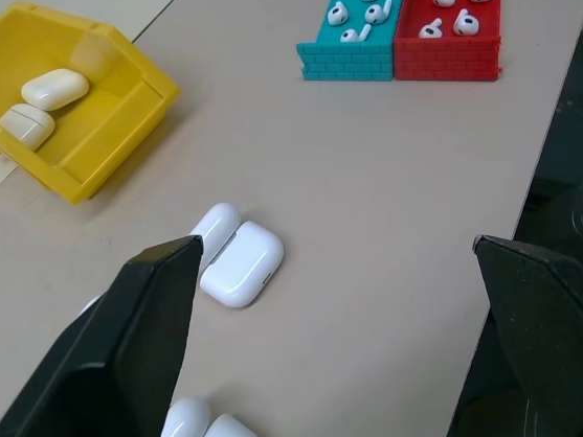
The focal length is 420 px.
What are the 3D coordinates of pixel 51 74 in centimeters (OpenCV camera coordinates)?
(-20.8, -12.5, 36.1)

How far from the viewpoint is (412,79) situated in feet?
1.001

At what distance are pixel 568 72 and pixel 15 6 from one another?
434mm

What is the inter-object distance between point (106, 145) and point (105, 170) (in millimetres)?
18

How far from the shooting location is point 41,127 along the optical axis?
348mm

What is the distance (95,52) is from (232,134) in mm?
123

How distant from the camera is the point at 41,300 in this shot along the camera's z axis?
0.275 meters

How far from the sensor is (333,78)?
0.322 m

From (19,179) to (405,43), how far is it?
1.056 ft

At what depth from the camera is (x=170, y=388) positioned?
0.080 metres

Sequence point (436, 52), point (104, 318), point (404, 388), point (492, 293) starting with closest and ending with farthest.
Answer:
1. point (104, 318)
2. point (492, 293)
3. point (404, 388)
4. point (436, 52)

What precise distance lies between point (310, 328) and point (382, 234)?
0.070 m

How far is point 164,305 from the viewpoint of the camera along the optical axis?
7.6 cm

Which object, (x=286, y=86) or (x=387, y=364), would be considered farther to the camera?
(x=286, y=86)

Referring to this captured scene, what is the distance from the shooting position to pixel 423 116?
285 millimetres

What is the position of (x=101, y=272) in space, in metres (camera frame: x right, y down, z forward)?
(-0.128, 0.036, 0.276)

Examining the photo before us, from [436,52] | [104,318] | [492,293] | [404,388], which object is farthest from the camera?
[436,52]

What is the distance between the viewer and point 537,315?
77 millimetres

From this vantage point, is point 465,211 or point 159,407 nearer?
point 159,407

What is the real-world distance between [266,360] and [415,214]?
12.1 cm

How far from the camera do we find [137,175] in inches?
12.41

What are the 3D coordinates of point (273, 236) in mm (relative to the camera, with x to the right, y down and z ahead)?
(-10, 11, 243)

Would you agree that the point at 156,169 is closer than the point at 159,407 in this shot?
No
